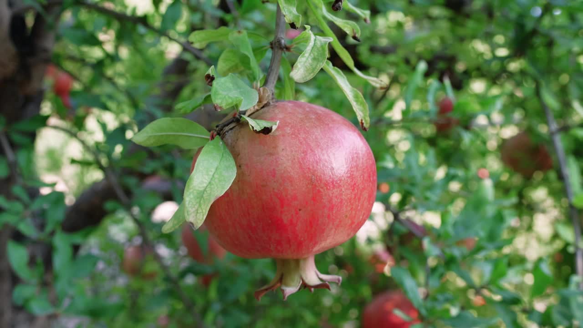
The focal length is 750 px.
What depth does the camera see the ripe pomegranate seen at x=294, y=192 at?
15.3 inches
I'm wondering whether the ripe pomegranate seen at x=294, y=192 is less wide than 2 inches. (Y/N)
N
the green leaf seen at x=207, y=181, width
0.8 inches
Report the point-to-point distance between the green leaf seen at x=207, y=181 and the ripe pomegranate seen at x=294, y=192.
1.8 inches
